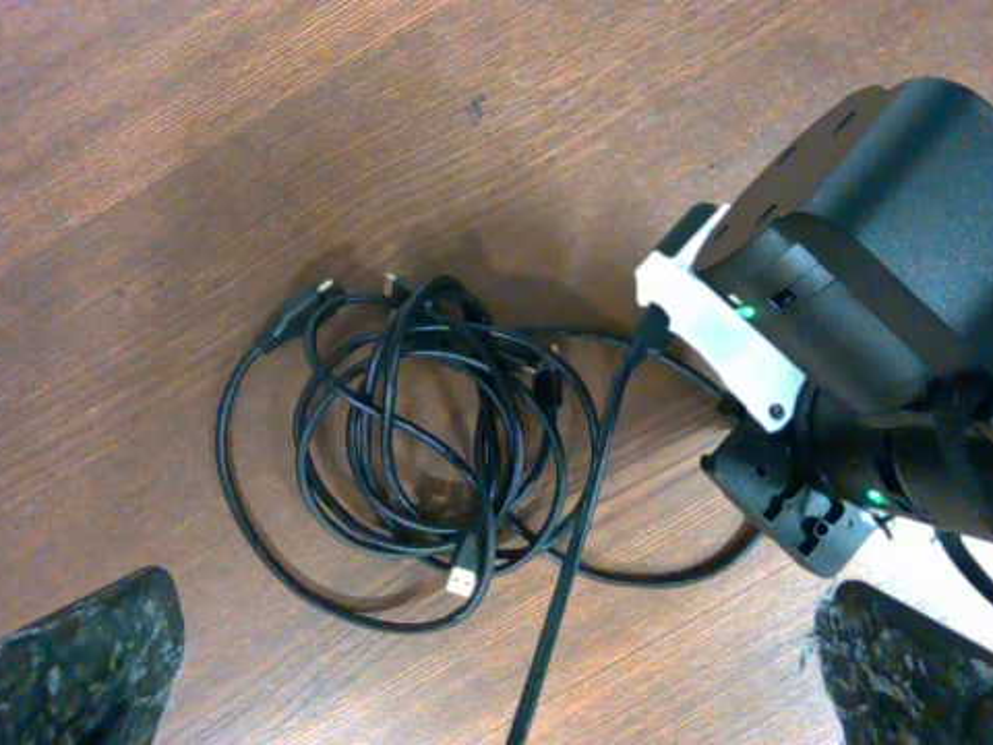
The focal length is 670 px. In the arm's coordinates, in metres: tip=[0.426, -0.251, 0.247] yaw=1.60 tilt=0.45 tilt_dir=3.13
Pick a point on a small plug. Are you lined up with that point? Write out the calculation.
Small plug: at (288, 328)
Going straight down, the gripper lands at: (505, 439)
Error right in the picture ≈ -0.110 m
Error up in the picture ≈ 0.055 m
Picture right, in the arm's axes = (cos(yaw), sin(yaw)) = (cos(1.60), sin(1.60)) = (-0.029, 1.000)
Picture up, in the arm's axes = (-sin(yaw), cos(yaw)) = (-1.000, -0.029)
Move = error right · picture right + error up · picture up = -0.110 · (-0.029, 1.000) + 0.055 · (-1.000, -0.029) = (-0.052, -0.112) m
New position = tip + move = (0.426, -0.251) + (-0.052, -0.112) = (0.374, -0.363) m
Distance to move = √((-0.052)² + (-0.112)²) = 0.123 m
Lined up (within 0.02 m)? 0.123 ≥ 0.02, so no
